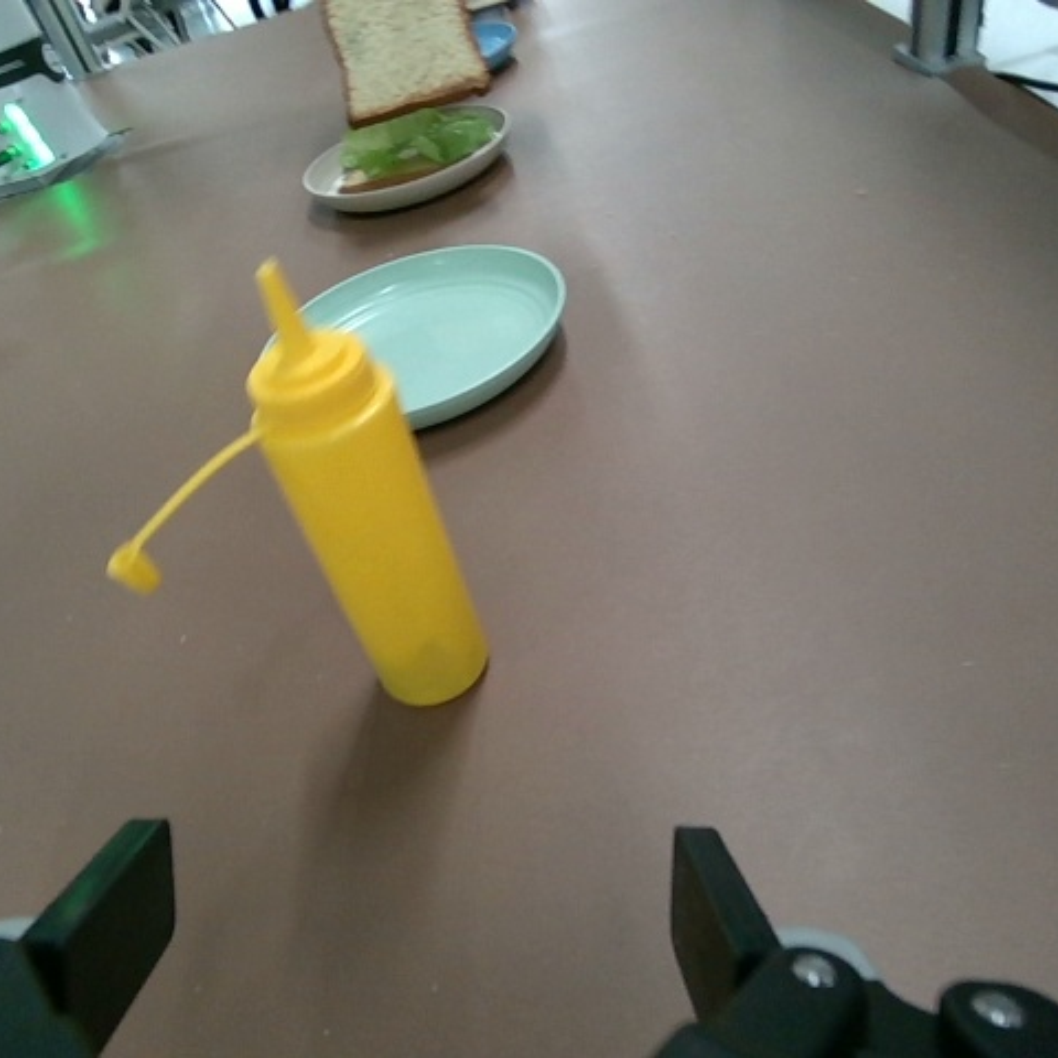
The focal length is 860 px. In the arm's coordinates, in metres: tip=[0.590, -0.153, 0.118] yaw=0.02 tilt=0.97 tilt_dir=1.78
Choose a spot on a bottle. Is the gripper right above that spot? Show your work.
Bottle: at (331, 430)
Spot straight below the gripper: (554, 1033)
Error right in the picture ≈ -0.030 m
Error up in the picture ≈ 0.123 m
Picture right, in the arm's axes = (cos(yaw), sin(yaw)) = (cos(0.02), sin(0.02)) = (1.000, 0.020)
Picture up, in the arm's axes = (-sin(yaw), cos(yaw)) = (-0.020, 1.000)
Move = error right × picture right + error up × picture up = -0.030 × (1.000, 0.020) + 0.123 × (-0.020, 1.000) = (-0.032, 0.122) m
New position = tip + move = (0.590, -0.153) + (-0.032, 0.122) = (0.558, -0.031) m
Length of the move = √((-0.032)² + 0.122²) = 0.126 m
Lined up (within 0.02 m)? 0.126 ≥ 0.02, so no
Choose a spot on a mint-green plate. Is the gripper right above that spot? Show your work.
Mint-green plate: at (459, 320)
Spot straight below the gripper: (554, 1033)
Error right in the picture ≈ -0.032 m
Error up in the picture ≈ 0.421 m
Picture right, in the arm's axes = (cos(yaw), sin(yaw)) = (cos(0.02), sin(0.02)) = (1.000, 0.020)
Picture up, in the arm's axes = (-sin(yaw), cos(yaw)) = (-0.020, 1.000)
Move = error right × picture right + error up × picture up = -0.032 × (1.000, 0.020) + 0.421 × (-0.020, 1.000) = (-0.040, 0.420) m
New position = tip + move = (0.590, -0.153) + (-0.040, 0.420) = (0.550, 0.267) m
Length of the move = √((-0.040)² + 0.420²) = 0.422 m
Lined up (within 0.02 m)? 0.422 ≥ 0.02, so no
